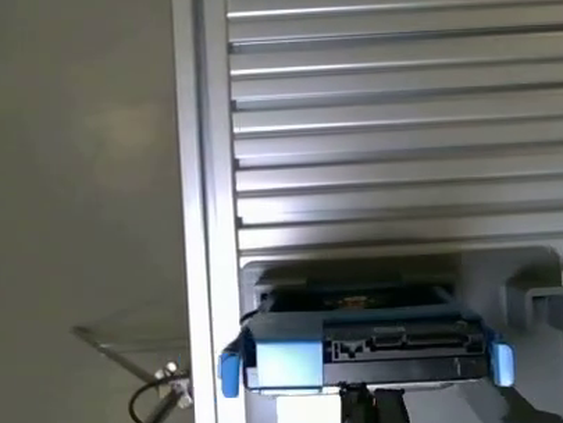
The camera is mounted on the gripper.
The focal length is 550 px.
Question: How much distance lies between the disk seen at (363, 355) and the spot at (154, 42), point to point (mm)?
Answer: roughly 1170mm

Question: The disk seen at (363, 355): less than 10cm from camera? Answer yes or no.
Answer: No.

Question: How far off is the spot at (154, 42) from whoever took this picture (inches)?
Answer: About 49.4in from the camera.

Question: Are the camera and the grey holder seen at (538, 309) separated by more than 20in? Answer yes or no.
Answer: No.

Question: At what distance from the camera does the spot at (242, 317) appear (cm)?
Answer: It's about 35.8cm away.

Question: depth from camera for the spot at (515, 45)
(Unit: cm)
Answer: 35.8cm.

